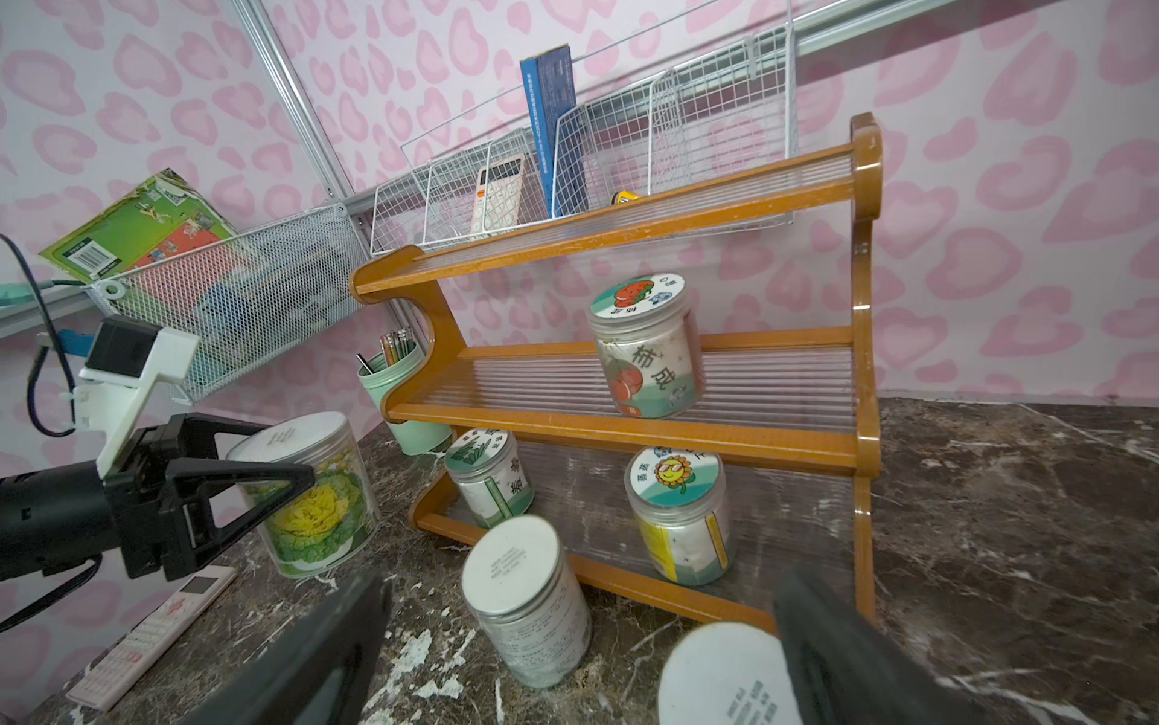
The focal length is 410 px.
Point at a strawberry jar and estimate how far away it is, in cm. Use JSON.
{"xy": [650, 351], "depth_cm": 30.1}
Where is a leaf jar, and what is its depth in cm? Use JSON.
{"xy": [490, 478], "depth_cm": 45.4}
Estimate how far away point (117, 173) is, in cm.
59.0
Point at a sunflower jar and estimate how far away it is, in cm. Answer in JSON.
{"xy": [680, 515], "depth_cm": 31.9}
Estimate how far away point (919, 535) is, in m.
0.346
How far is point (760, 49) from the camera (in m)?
0.388
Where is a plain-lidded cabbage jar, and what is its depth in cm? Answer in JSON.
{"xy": [321, 509], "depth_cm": 31.3}
